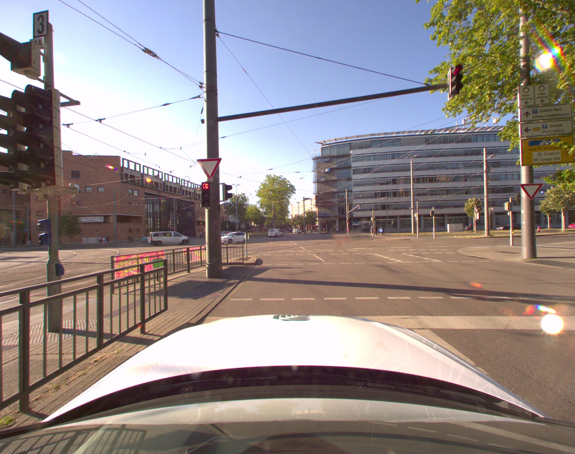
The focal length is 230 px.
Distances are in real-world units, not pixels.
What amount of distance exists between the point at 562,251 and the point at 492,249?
9.24 feet

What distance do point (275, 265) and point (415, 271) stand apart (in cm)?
540

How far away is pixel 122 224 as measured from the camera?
54.2 m

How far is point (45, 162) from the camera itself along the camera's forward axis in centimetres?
320

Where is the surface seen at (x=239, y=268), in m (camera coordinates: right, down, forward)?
(-1.92, 1.64, 9.03)

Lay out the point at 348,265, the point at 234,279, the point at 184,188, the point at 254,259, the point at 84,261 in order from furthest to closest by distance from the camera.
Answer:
the point at 184,188 > the point at 84,261 > the point at 254,259 > the point at 348,265 > the point at 234,279

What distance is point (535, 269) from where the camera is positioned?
25.7 ft

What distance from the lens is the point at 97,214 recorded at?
52680mm

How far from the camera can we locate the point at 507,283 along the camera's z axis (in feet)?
20.2

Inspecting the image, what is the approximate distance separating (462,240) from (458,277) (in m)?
19.2

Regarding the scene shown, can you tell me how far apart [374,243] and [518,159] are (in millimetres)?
11992

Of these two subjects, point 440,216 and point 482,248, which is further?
point 440,216

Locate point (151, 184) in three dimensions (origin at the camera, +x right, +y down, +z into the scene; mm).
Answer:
(-39378, -12234, 65631)

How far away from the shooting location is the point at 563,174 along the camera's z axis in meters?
9.36

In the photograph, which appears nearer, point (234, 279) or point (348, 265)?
point (234, 279)

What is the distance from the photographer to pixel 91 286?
2.43 m

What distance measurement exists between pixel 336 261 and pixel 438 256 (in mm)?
5930

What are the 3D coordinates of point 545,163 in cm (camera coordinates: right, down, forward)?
(1142, -276, 996)

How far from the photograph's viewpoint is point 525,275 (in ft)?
23.2

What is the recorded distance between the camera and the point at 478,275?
7.26 meters

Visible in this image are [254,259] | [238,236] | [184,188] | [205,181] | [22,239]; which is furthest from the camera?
[184,188]

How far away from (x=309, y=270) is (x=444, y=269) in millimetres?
4930

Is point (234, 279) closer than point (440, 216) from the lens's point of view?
Yes
